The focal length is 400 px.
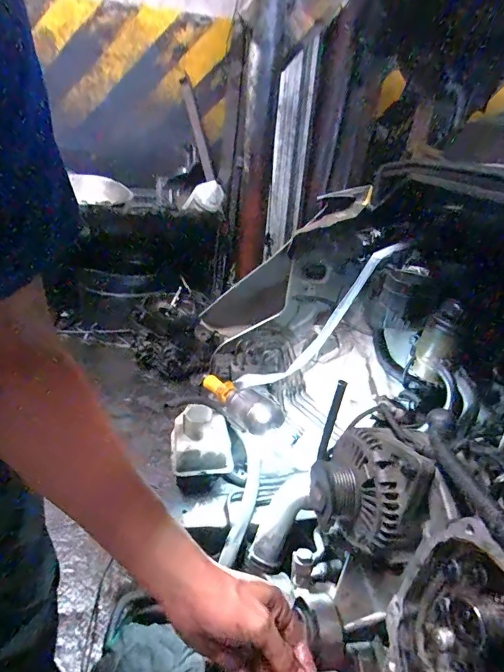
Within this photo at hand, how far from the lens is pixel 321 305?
98.7 centimetres

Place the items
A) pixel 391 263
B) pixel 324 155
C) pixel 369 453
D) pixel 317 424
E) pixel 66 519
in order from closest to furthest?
pixel 369 453, pixel 391 263, pixel 317 424, pixel 66 519, pixel 324 155

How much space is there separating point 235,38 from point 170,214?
0.836 m

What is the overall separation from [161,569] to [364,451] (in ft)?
0.768

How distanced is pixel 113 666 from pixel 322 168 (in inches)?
69.53

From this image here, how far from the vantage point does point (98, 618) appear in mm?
1056

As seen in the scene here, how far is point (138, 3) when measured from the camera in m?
1.862

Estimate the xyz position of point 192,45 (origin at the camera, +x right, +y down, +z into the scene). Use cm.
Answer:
(-28.3, -138.2, 189.4)

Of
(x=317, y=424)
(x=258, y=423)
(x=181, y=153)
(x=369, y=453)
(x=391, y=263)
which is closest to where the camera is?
(x=369, y=453)

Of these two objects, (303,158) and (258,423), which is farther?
(303,158)

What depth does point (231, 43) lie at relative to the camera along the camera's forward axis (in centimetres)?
178.6

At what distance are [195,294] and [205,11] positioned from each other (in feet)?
4.177

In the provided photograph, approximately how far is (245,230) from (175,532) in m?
1.802

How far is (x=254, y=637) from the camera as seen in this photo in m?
0.334

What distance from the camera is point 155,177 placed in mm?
2193

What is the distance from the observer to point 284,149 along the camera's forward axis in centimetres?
183.1

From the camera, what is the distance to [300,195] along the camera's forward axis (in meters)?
1.844

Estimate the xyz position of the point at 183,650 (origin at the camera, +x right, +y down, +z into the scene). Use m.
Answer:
(-0.110, 0.504, 0.640)

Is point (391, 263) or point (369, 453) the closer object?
point (369, 453)

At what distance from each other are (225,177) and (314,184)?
18.66 inches

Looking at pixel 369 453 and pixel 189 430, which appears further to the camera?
pixel 189 430

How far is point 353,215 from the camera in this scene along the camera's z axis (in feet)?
2.863

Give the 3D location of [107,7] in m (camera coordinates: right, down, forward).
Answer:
(-0.691, -1.564, 1.899)
